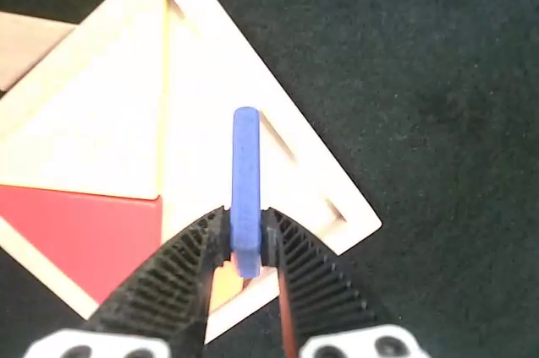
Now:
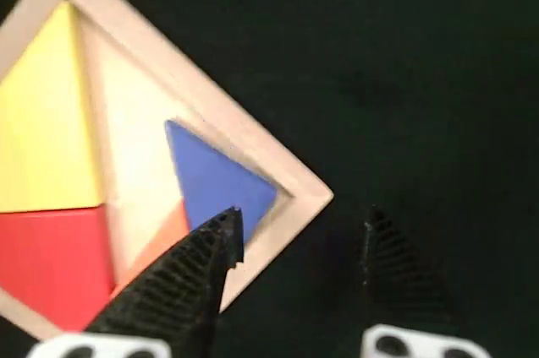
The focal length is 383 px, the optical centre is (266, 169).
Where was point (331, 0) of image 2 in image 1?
[427, 17]
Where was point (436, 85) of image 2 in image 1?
[509, 116]
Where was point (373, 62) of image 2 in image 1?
[455, 84]
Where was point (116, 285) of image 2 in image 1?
hidden
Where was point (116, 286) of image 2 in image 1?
hidden
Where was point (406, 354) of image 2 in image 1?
on the gripper
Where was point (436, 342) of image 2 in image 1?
on the gripper
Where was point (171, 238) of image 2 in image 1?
hidden
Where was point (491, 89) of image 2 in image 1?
out of view
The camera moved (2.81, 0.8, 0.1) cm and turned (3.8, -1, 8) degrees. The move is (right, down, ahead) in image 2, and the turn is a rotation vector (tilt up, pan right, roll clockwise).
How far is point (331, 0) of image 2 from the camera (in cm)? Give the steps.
In image 1: (427, 17)
Lens distortion: small
With the camera's turn undone = (427, 17) rotated by (-3.8, 1, -8) degrees = (410, 24)
Parallax in x = 410 - 331 = 79 px
Pixels from centre = 410 - 266 = 144 px
Depth = (focal length * move right - pixels from centre * move ahead) / parallax = (383 * 2.81 - 144 * 0.1) / 79 = (1076.23 - 14.4) / 79 = 1061.83 / 79 = 13.4 cm
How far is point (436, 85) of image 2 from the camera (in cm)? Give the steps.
In image 1: (509, 116)
Lens distortion: small
With the camera's turn undone = (509, 116) rotated by (-3.8, 1, -8) degrees = (508, 107)
Parallax in x = 508 - 436 = 72 px
Pixels from centre = 508 - 266 = 242 px
Depth = (focal length * move right - pixels from centre * move ahead) / parallax = (383 * 2.81 - 242 * 0.1) / 72 = (1076.23 - 24.2) / 72 = 1052.03 / 72 = 14.6 cm
